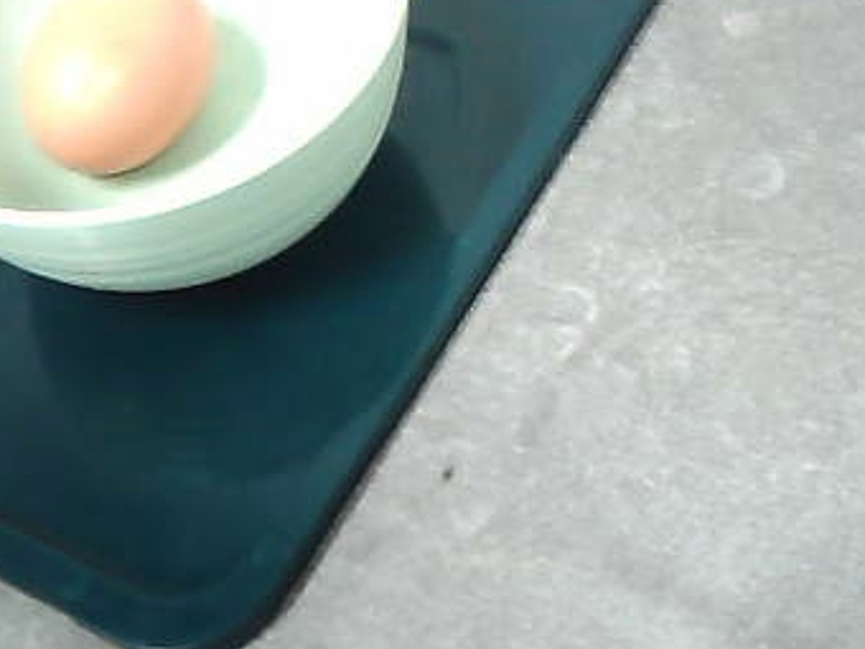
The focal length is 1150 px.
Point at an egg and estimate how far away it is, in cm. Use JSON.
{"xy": [120, 54], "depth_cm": 29.2}
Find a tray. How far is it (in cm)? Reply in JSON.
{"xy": [143, 456], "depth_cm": 28.0}
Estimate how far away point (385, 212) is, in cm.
30.7
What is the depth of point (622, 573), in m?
0.258
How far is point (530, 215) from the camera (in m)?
0.306
